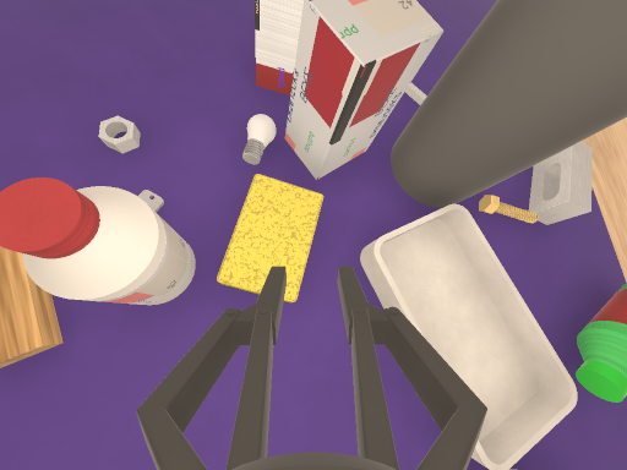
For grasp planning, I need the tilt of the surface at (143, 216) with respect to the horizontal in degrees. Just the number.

56

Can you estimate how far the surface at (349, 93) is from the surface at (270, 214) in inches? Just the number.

4

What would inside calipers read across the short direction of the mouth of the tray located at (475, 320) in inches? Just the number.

4

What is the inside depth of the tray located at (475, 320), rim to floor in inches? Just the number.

1

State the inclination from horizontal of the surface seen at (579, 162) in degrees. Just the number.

0

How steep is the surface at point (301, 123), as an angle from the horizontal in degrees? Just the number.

90

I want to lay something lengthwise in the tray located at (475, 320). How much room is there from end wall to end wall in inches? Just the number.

7

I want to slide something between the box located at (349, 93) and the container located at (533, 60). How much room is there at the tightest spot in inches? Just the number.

1

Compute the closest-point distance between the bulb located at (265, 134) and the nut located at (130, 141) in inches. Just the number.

4

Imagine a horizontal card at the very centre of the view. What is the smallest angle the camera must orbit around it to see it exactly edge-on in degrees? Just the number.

70

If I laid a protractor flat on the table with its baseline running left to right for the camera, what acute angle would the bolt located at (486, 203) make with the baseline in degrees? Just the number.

13

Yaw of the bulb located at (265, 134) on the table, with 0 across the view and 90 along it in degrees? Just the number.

76

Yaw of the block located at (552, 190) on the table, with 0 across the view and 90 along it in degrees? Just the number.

68

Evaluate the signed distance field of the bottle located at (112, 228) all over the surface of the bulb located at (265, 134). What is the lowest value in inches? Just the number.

4

